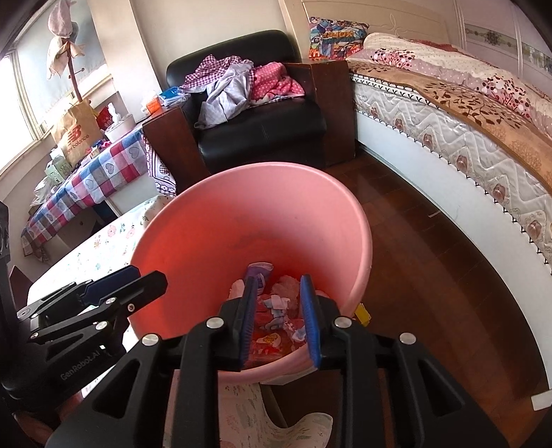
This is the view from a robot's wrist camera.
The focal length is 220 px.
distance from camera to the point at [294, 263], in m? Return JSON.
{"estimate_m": 0.330}

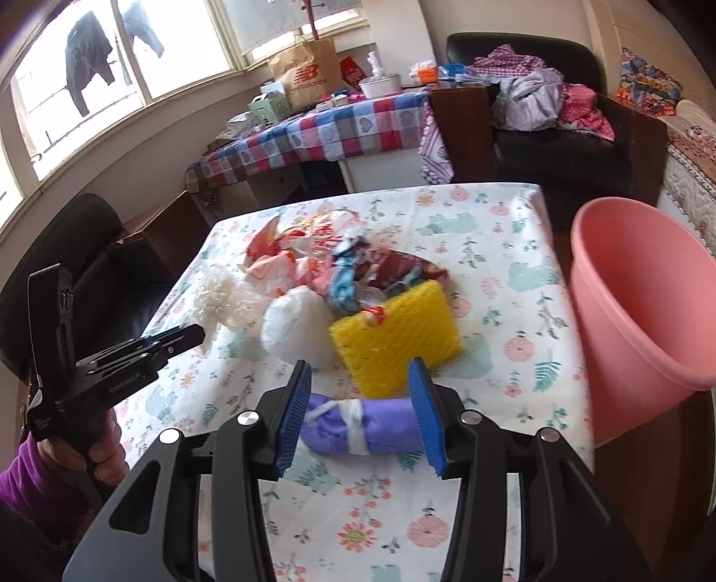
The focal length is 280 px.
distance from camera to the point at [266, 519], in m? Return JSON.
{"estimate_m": 0.134}

